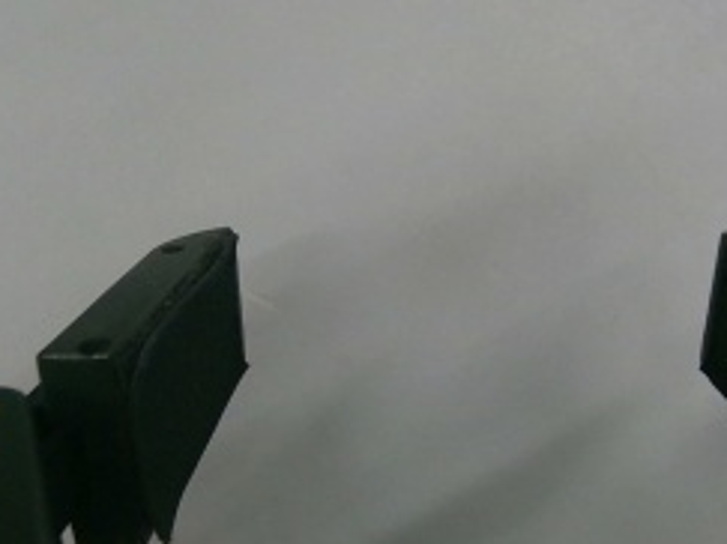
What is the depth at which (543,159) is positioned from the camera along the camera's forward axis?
14.9 cm

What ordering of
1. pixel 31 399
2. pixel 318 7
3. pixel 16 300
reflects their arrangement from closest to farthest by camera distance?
pixel 31 399 → pixel 16 300 → pixel 318 7

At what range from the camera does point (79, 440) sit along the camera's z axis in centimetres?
7.0

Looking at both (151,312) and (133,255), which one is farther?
(133,255)

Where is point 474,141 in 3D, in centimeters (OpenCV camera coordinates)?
(2.6, -3.1, 15.2)

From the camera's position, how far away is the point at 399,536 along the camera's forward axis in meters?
0.121

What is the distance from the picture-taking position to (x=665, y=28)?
163 millimetres

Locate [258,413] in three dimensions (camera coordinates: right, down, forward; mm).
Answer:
(-20, 28, 130)

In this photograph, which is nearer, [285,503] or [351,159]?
[285,503]

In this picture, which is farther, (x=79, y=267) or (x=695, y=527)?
(x=79, y=267)

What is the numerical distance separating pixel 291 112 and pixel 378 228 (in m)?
0.038

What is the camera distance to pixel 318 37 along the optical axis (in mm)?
165

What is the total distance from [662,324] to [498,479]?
48mm

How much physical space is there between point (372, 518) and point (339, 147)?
8.1cm

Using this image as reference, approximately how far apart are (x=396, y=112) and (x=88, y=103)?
7.4 cm

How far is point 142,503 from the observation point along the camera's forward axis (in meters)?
0.071

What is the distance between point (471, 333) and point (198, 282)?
0.219ft

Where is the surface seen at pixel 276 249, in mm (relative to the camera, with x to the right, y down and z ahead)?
(-19, -5, 143)

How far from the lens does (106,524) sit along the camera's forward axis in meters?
0.073

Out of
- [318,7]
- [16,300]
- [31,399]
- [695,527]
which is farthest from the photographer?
[318,7]

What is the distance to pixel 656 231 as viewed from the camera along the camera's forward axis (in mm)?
141

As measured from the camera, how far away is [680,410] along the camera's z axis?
12.6 centimetres

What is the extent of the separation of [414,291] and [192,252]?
59mm
